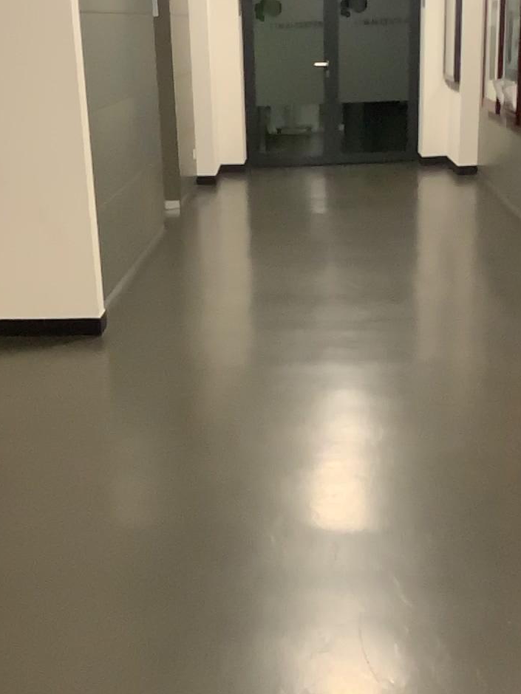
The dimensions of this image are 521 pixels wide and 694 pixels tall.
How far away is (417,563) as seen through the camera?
3.38 metres

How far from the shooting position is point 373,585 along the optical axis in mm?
3258

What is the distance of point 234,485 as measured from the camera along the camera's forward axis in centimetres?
401

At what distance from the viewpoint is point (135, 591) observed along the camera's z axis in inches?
128

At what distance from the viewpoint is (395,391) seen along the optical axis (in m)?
4.96

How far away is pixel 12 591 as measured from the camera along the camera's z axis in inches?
129

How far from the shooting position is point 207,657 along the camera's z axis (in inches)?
114

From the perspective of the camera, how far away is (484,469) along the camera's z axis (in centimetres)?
408

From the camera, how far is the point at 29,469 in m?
4.21
